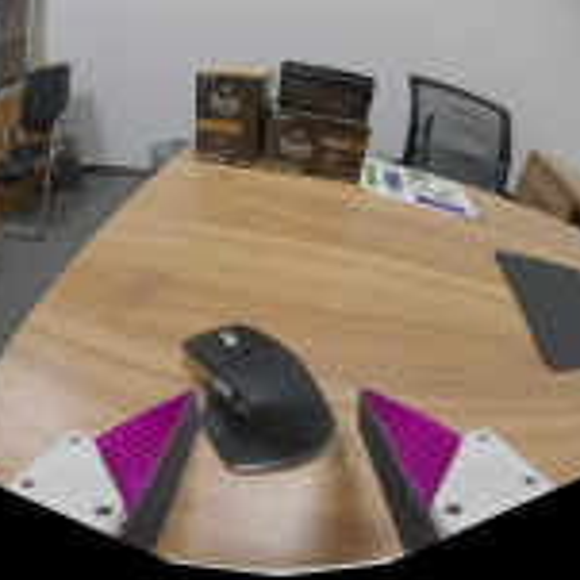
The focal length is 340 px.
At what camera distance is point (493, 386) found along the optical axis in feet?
0.847

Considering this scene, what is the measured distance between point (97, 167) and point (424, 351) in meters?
2.291

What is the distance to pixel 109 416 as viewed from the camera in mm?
201

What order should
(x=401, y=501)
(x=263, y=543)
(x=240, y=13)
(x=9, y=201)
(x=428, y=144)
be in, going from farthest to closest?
(x=9, y=201)
(x=240, y=13)
(x=428, y=144)
(x=263, y=543)
(x=401, y=501)

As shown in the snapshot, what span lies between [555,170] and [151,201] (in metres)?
1.396

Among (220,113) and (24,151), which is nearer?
(220,113)

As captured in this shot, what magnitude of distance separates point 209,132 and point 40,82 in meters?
1.667

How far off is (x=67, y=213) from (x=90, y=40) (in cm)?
106.5

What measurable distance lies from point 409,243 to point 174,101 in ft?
5.546

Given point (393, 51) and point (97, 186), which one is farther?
point (97, 186)

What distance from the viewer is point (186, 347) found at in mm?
234

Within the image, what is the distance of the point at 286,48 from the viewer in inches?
51.25

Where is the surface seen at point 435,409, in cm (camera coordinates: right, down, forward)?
(11.7, 9.7, 24.0)

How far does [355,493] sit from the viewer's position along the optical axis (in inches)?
7.44

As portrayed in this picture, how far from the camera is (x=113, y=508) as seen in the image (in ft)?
0.209

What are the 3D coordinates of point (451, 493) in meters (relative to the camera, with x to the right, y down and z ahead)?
(0.045, 0.058, 0.073)

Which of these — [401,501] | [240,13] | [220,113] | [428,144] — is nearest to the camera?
[401,501]

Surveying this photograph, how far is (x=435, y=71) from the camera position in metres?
1.250

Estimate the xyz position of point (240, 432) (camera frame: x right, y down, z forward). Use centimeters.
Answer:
(-3.1, 9.1, 20.1)

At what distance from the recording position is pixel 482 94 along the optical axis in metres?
1.265

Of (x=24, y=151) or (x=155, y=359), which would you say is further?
(x=24, y=151)

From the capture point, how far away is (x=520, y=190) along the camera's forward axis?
1.214 meters
